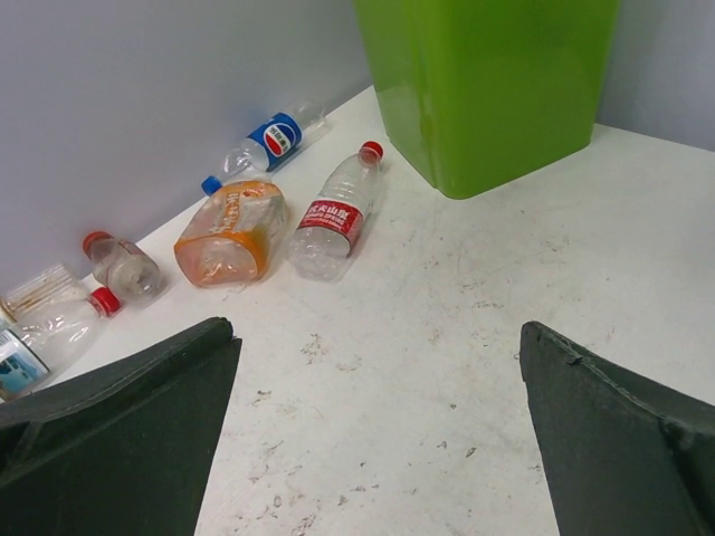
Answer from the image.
**Question:** Could a small rightward step, from the camera's view, help line the gripper up with the orange bottle located at x=228, y=240?
**Answer:** No

**Question:** Should the camera swing left or right to carry the lime-green bin located at x=487, y=66 away from the centre of the view?
**Answer:** Left

**Question:** Which thirds line could the lime-green bin located at x=487, y=66 reach without crossing the centre of the frame: left or right?
**Answer:** Right

**Question:** Suppose the gripper grabbed at its current spot and missed the orange bottle located at x=228, y=240; from the camera's view, was the orange bottle located at x=228, y=240 to the left or right of the miss?
**Answer:** Left

